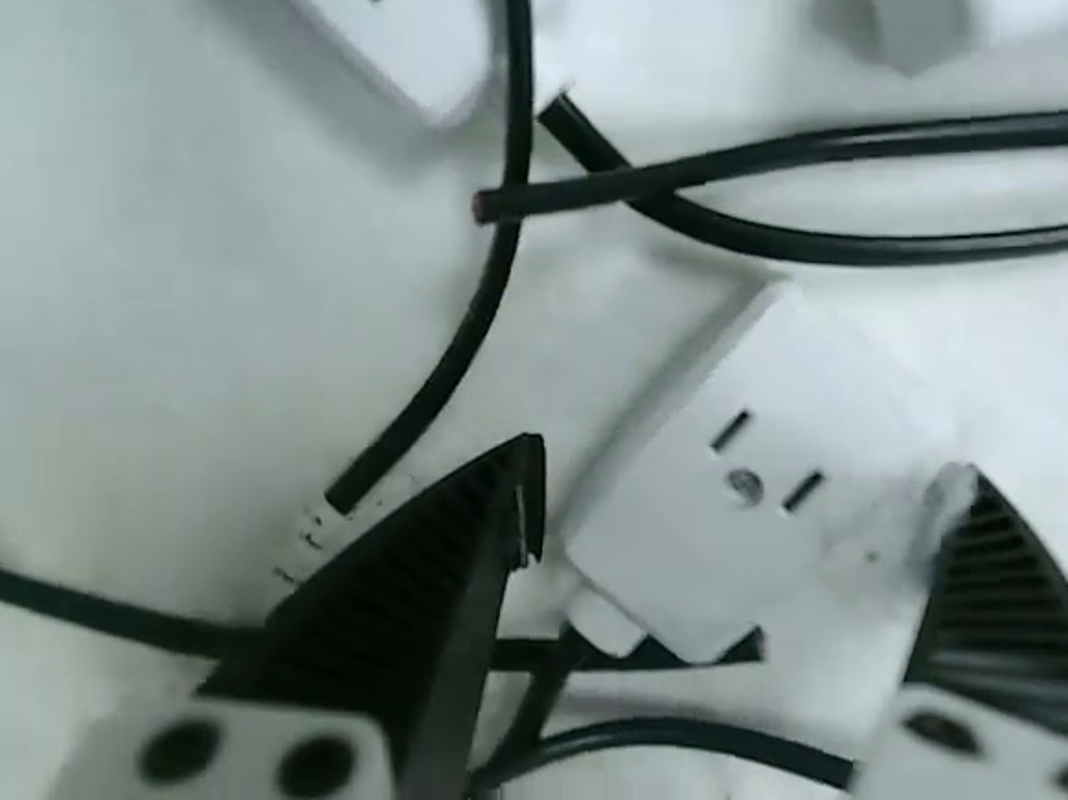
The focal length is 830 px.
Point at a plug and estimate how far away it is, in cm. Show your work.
Pixel: (782, 431)
Edges: (599, 646), (886, 358)
Size in pixels = sqrt((886 - 599)^2 + (646 - 358)^2) = 407 px
Physical size ≈ 5.9 cm
Distance = focal length * physical size / size in pixels = 830 * 5.9 / 407 = 12.0 cm
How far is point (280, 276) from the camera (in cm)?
13.6
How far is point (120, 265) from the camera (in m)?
0.139
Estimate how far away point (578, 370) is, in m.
0.133
